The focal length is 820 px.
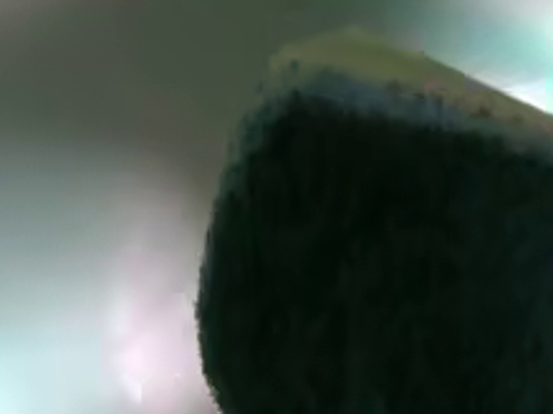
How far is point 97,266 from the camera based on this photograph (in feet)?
0.445

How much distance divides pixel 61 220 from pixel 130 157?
0.014m

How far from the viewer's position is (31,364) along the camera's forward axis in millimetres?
136

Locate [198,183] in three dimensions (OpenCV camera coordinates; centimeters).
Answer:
(-1.2, -0.3, 13.7)

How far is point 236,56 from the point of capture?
0.443 feet

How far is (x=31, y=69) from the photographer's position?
130mm

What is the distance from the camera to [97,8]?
0.426 ft

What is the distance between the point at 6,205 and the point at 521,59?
0.287 ft

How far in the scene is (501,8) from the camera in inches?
5.64

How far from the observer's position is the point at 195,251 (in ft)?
0.456

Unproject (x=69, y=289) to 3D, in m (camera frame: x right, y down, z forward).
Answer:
(-0.031, 0.013, 0.135)

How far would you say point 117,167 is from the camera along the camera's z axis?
13.4cm

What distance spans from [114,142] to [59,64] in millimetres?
13
